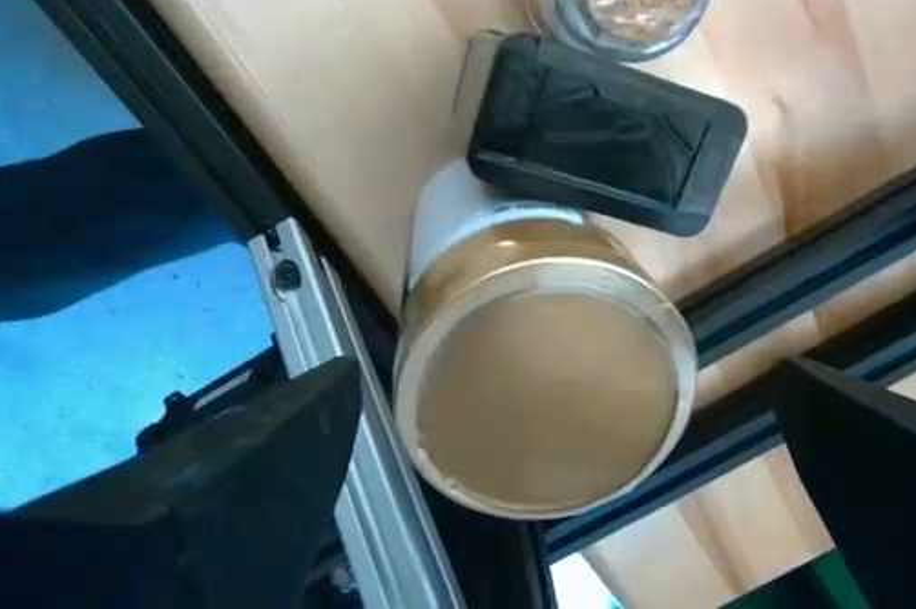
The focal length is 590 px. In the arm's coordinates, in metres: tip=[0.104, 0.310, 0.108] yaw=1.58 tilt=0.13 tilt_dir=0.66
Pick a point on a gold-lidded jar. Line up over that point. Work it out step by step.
Gold-lidded jar: pixel (542, 381)
Where the gripper would land: (578, 377)
Gap right in the image ≈ -0.007 m
Gap up in the image ≈ 0.000 m
Image right, in the arm's axes = (cos(yaw), sin(yaw)) = (cos(1.58), sin(1.58)) = (-0.009, 1.000)
Image up, in the arm's axes = (-sin(yaw), cos(yaw)) = (-1.000, -0.009)
Move = gap right × image right + gap up × image up = -0.007 × (-0.009, 1.000) + 0.000 × (-1.000, -0.009) = (0.000, -0.007) m
New position = tip + move = (0.104, 0.310) + (0.000, -0.007) = (0.104, 0.303) m
Distance to move = √(0.000² + (-0.007)²) = 0.007 m
Lined up before moving (within 0.02 m)? 0.007 < 0.02, so yes
